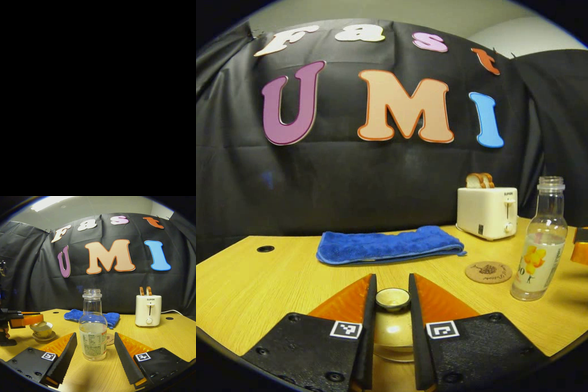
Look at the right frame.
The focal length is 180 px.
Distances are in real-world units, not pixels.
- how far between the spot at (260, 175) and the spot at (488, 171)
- around 815 mm
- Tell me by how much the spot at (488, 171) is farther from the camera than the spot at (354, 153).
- around 111 mm
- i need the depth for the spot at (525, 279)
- around 159 mm
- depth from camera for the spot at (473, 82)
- around 587 mm
